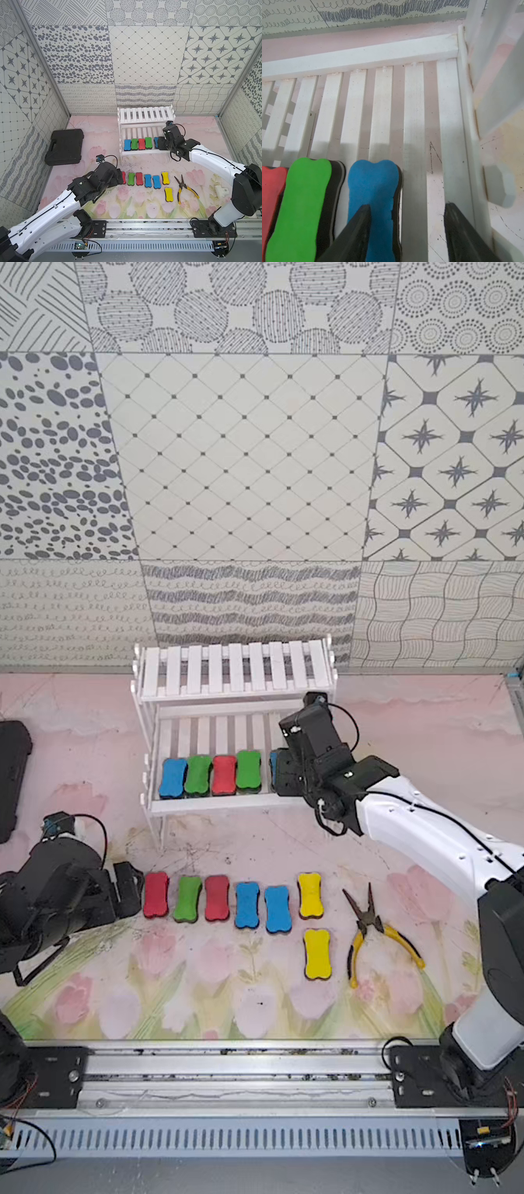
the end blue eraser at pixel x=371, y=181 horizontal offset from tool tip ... 24 mm left.
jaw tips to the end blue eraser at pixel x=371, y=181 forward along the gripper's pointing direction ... 10 mm.
